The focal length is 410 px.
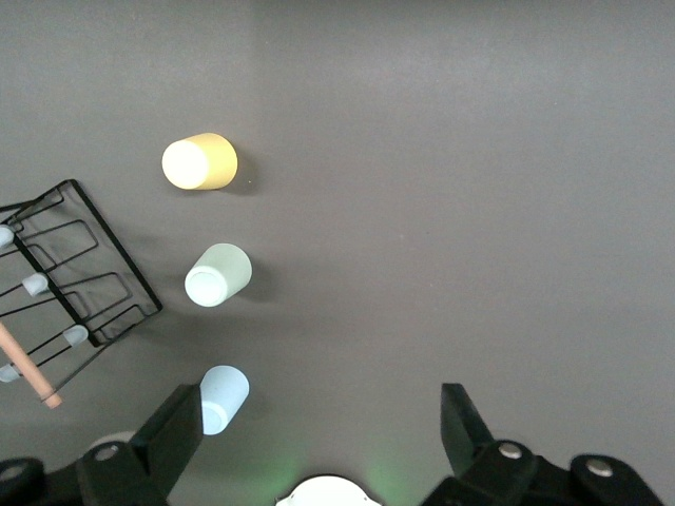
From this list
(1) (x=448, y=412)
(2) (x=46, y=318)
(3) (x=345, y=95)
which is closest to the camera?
(1) (x=448, y=412)

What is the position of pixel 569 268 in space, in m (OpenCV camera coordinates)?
(0.327, 0.019, 0.580)

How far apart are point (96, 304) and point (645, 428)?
0.892 m

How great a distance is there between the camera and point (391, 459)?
2.248 ft

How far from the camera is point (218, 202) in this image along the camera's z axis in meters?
0.577

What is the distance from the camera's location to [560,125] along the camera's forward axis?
1.729ft

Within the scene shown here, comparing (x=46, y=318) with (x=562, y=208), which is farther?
(x=46, y=318)

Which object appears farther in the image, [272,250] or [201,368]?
[201,368]

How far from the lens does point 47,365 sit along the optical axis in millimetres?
664

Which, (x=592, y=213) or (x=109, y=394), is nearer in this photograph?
(x=592, y=213)

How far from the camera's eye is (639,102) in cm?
51.5

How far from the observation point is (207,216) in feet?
1.912

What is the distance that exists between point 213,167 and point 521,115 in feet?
1.309

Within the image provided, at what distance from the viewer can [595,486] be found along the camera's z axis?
9.0cm

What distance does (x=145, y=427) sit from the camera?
12.0 cm

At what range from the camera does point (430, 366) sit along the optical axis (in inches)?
24.94

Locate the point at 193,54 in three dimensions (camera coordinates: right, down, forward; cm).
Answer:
(-18.9, -25.9, 52.2)

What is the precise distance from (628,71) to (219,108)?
0.522 m

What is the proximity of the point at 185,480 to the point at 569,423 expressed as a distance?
66.0 cm

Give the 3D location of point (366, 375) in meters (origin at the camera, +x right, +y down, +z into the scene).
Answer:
(0.041, 0.191, 0.644)

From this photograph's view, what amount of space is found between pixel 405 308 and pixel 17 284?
597mm

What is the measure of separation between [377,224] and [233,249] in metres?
0.208

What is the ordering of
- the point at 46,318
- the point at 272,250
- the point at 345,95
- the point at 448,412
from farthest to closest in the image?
the point at 46,318 > the point at 272,250 > the point at 345,95 > the point at 448,412
